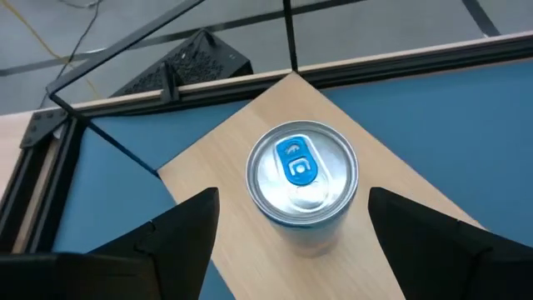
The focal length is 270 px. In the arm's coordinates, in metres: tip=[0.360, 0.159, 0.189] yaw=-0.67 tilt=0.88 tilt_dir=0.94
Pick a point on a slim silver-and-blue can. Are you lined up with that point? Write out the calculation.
Slim silver-and-blue can: pixel (301, 185)
Where the gripper would land if lowered vertically: (291, 216)
Error right in the image ≈ 0.006 m
Error up in the image ≈ 0.015 m
Image right, in the arm's axes = (cos(yaw), sin(yaw)) = (cos(-0.67), sin(-0.67)) = (0.784, -0.621)
Image up, in the arm's axes = (-sin(yaw), cos(yaw)) = (0.621, 0.784)
Move = error right × image right + error up × image up = 0.006 × (0.784, -0.621) + 0.015 × (0.621, 0.784) = (0.014, 0.008) m
New position = tip + move = (0.360, 0.159) + (0.014, 0.008) = (0.374, 0.167) m
Distance to move = √(0.014² + 0.008²) = 0.016 m
Lined up (within 0.02 m)? 0.016 < 0.02, so yes
